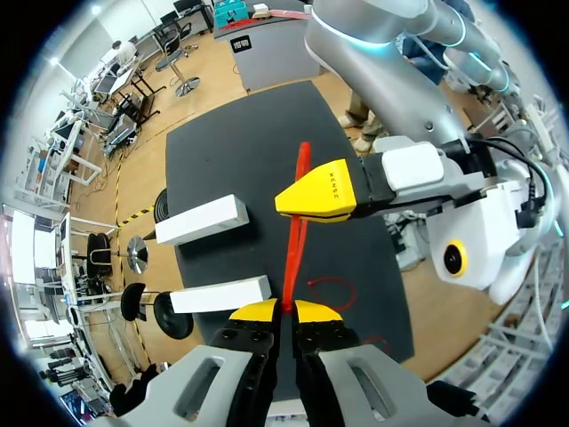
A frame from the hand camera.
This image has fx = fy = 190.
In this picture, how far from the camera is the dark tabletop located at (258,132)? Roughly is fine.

It's about 62 cm away.

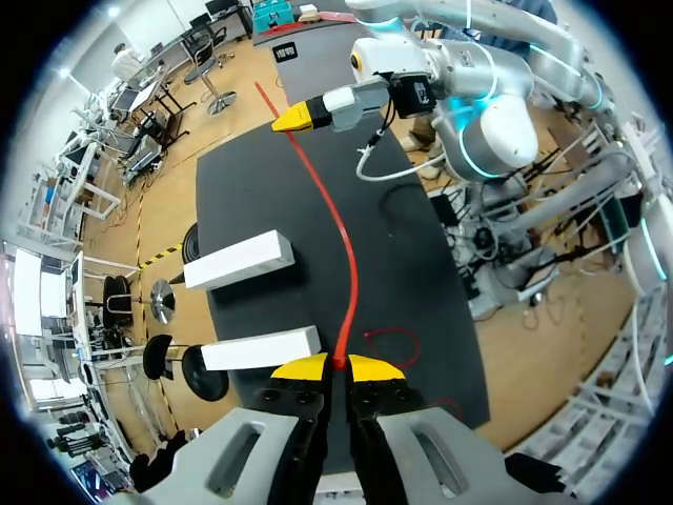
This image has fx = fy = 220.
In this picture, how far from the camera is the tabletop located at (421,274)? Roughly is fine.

It's about 54 cm away.

